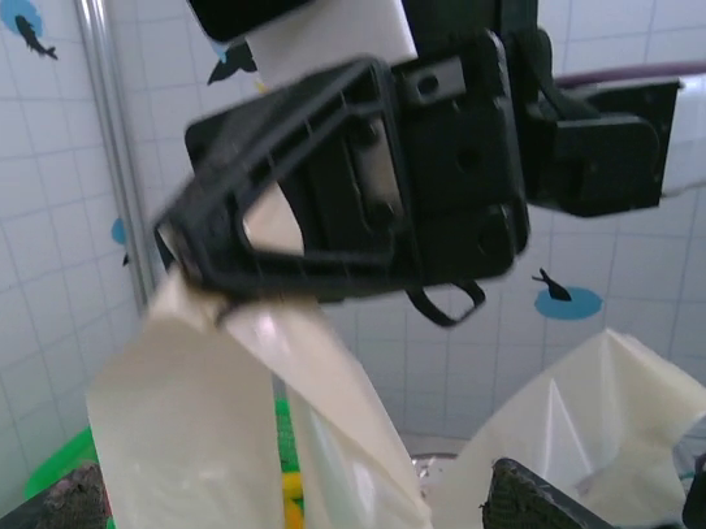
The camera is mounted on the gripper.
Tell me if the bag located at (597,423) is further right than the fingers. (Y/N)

Y

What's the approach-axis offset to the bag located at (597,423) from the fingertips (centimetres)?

15.4 cm forward.

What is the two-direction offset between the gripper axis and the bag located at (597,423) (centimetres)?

17.1 cm right / 11.1 cm down.

